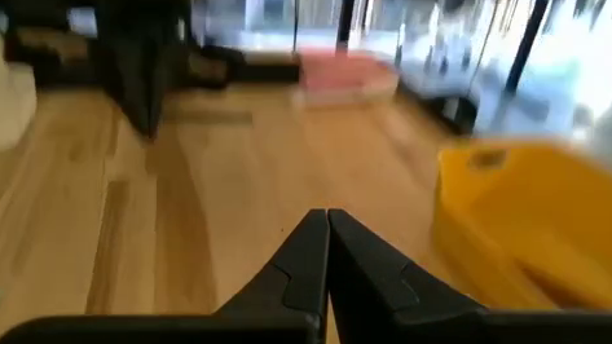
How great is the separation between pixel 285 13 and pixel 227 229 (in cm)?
321.2

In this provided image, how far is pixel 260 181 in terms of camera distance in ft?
1.395

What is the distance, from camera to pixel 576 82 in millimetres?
3501

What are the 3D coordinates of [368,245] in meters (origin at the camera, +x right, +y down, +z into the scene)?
(0.012, 0.014, 0.084)

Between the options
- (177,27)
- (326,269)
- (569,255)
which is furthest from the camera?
(569,255)

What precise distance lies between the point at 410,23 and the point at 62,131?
3381 mm

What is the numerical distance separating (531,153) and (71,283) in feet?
1.297

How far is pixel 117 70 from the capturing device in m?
0.322

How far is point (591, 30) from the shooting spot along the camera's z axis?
12.482 ft

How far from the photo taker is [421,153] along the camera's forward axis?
509 mm

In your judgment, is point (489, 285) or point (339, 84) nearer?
point (489, 285)

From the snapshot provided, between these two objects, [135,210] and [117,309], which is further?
[135,210]

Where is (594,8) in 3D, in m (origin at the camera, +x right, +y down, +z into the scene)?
(2.539, -1.443, 3.693)

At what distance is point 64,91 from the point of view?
549 millimetres

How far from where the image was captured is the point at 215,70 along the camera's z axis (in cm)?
39.9

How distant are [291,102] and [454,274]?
13.20 inches

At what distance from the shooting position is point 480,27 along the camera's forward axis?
3508 millimetres

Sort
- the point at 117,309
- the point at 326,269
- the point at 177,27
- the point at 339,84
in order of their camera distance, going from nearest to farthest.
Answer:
1. the point at 326,269
2. the point at 117,309
3. the point at 177,27
4. the point at 339,84

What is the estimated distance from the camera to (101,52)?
319 millimetres

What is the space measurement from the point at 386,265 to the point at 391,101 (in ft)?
1.914

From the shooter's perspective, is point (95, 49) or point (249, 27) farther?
point (249, 27)

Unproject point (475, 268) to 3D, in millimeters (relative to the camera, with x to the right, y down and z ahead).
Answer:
(128, 73, 324)

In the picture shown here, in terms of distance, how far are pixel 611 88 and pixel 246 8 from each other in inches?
119.63
